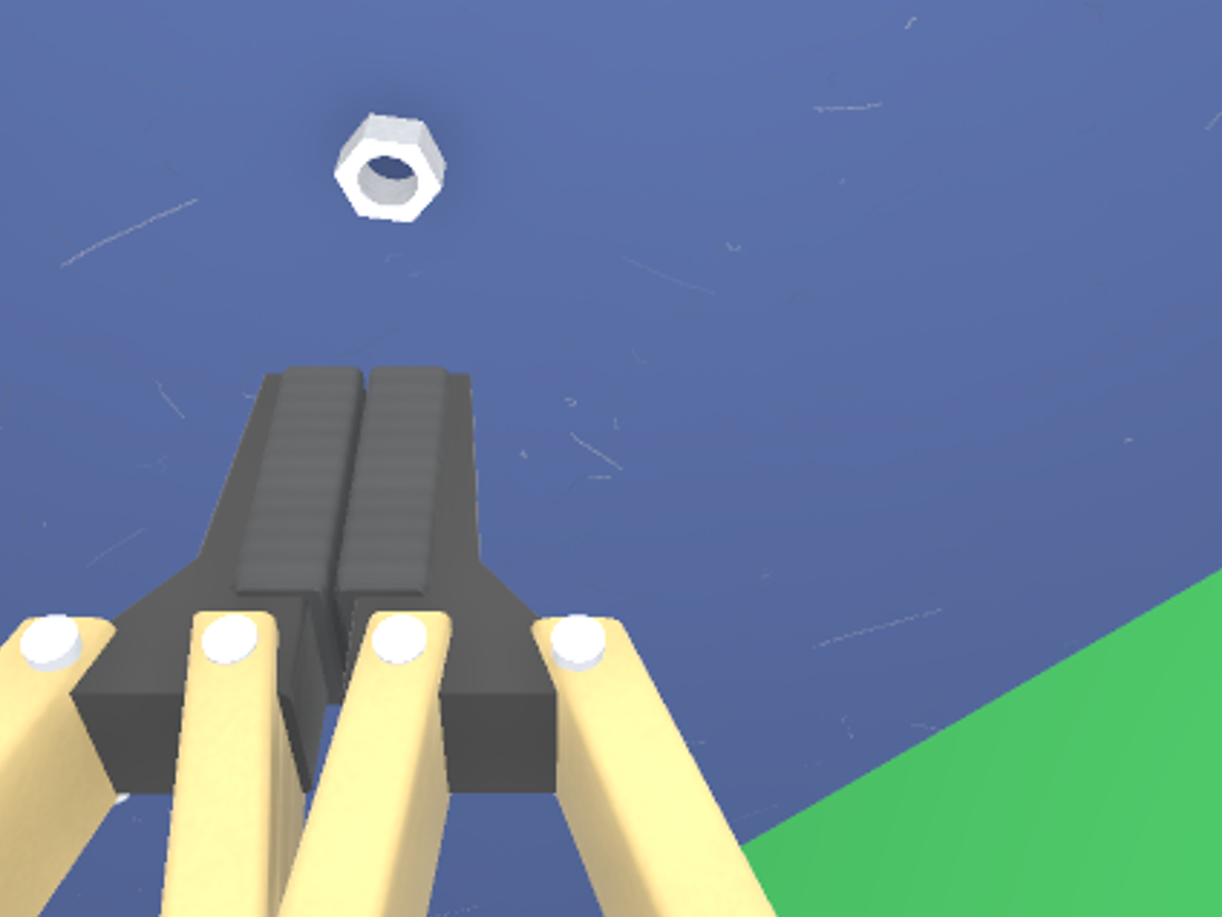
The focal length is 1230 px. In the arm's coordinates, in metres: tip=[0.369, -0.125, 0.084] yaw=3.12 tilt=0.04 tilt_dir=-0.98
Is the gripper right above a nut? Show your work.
Nut: at (381, 188)
Where the gripper would land: (418, 201)
Gap right in the image ≈ -0.006 m
Gap up in the image ≈ 0.000 m
Image right, in the arm's axes = (cos(yaw), sin(yaw)) = (cos(3.12), sin(3.12)) = (-1.000, 0.022)
Image up, in the arm's axes = (-sin(yaw), cos(yaw)) = (-0.022, -1.000)
Move = gap right × image right + gap up × image up = -0.006 × (-1.000, 0.022) + 0.000 × (-0.022, -1.000) = (0.006, 0.000) m
Goal = tip + move = (0.369, -0.125) + (0.006, 0.000) = (0.375, -0.125) m
Distance to move = √(0.006² + 0.000²) = 0.006 m
Lined up (within 0.02 m)? 0.006 < 0.02, so yes
